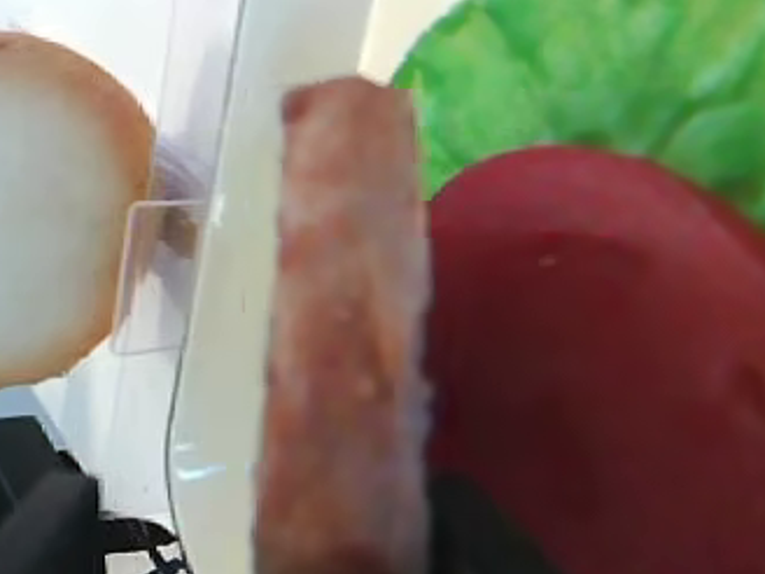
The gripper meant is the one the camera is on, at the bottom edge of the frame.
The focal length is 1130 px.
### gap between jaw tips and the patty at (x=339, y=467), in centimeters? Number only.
2.3

